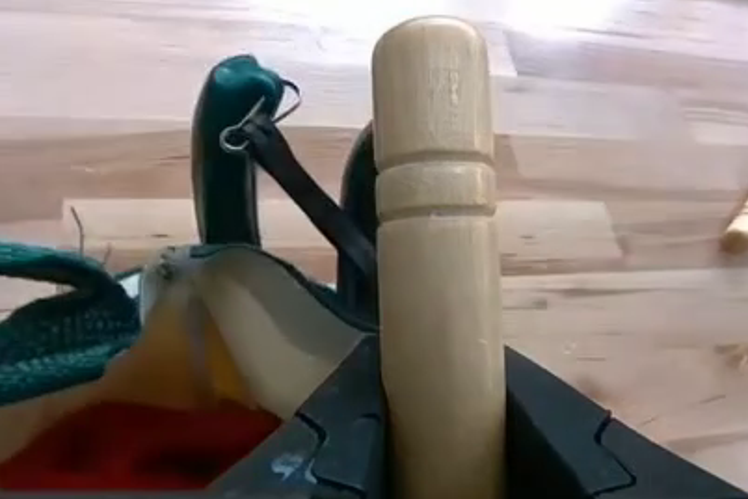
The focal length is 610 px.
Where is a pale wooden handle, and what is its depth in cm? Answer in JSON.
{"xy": [438, 276], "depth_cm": 8.1}
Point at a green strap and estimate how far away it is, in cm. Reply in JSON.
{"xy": [53, 336], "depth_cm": 12.9}
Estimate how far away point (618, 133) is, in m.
0.375
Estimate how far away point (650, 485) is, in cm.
5.6
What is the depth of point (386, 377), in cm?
8.3
